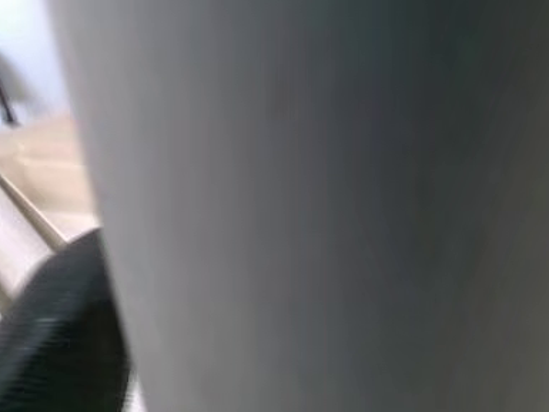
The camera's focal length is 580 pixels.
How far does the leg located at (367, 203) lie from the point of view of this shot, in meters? 0.046
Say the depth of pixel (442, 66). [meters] 0.041
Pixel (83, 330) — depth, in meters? 0.066
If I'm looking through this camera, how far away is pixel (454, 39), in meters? 0.040
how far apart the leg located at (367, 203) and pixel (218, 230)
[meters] 0.013
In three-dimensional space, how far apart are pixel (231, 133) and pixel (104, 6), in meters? 0.014
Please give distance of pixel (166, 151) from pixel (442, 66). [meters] 0.023
